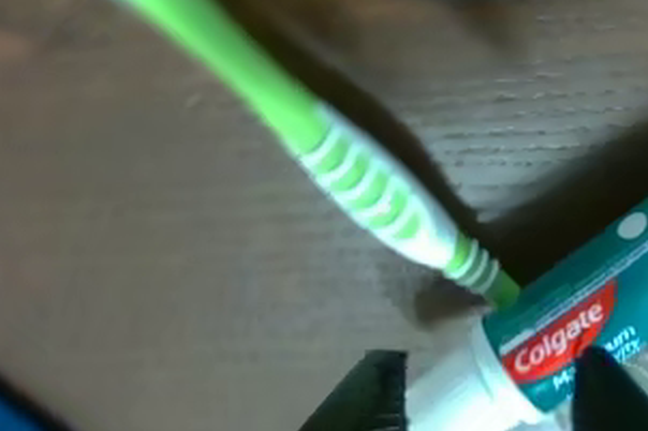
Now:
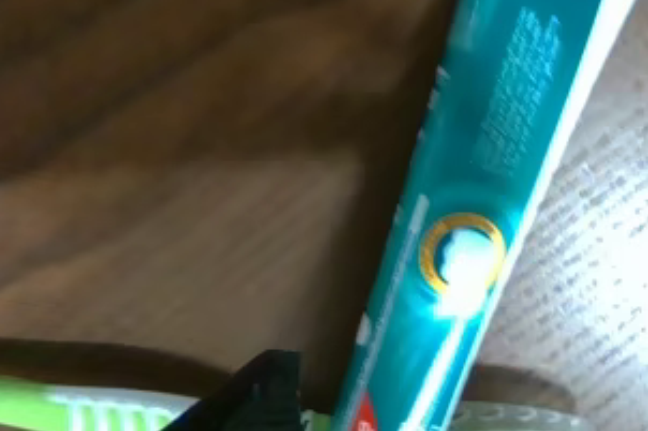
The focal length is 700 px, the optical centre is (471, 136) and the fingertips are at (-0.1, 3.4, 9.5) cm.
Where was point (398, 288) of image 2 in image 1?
out of view
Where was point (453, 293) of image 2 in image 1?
out of view
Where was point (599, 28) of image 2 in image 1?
out of view
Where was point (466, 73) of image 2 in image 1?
out of view
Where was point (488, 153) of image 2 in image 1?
out of view
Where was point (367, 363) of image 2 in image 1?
[629, 257]
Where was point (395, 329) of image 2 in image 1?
out of view
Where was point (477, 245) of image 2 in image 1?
out of view
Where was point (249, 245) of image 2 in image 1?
[559, 89]
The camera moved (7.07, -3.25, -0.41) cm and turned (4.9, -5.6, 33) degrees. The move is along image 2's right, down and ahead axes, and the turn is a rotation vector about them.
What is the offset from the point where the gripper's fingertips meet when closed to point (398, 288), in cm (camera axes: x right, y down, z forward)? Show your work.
Same point in image 1: out of view, so can't triangulate
Depth by eye ≈ 12.7 cm
Right of the camera = (x − centre x) × depth / focal length = (398 − 471) × 12.7 / 700 = -1.3 cm
Down from the camera = (y − centre y) × depth / focal length = (288 − 136) × 12.7 / 700 = 2.8 cm
From the fingertips = (right, down, depth) − fingertips = (-1.3, 2.8, 12.7) − (-0.1, 3.4, 9.5) = (-1.2, -0.6, 3.2) cm
Would the fingertips close on that exact spot? no
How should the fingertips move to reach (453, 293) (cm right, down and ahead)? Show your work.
Same point in image 1: out of view, so can't triangulate
Depth by eye ≈ 12.4 cm
Right of the camera = (x − centre x) × depth / focal length = (453 − 471) × 12.4 / 700 = -0.3 cm
Down from the camera = (y − centre y) × depth / focal length = (293 − 136) × 12.4 / 700 = 2.8 cm
From the fingertips = (right, down, depth) − fingertips = (-0.3, 2.8, 12.4) − (-0.1, 3.4, 9.5) = (-0.2, -0.6, 2.9) cm
Would the fingertips close on that exact spot? no
